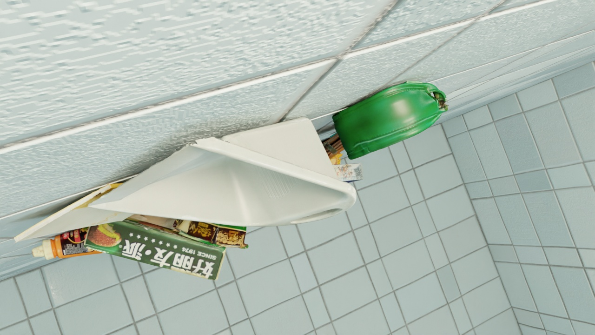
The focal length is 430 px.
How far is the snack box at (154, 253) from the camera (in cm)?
80.0
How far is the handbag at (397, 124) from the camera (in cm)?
57.3
